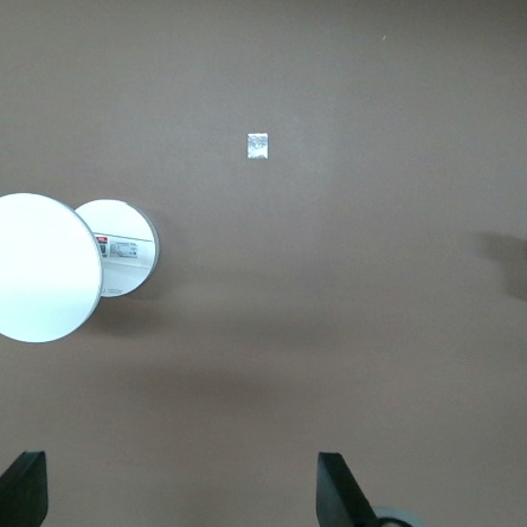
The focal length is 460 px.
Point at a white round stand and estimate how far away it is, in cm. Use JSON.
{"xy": [126, 233], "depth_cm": 55.1}
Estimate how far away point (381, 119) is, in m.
0.556
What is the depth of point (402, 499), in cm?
63.7
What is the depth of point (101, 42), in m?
0.543
